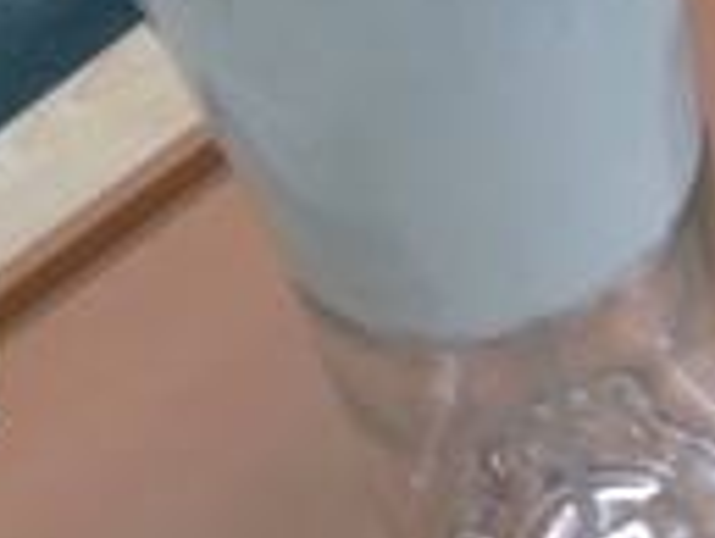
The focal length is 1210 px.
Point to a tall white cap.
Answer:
(479,74)

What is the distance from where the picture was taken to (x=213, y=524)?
22.5 cm

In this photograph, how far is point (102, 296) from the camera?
0.868ft

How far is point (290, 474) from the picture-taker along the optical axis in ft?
0.742

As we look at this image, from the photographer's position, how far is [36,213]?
0.420 m

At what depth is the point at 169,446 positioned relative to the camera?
237 millimetres

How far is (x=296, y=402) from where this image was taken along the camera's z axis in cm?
23.5
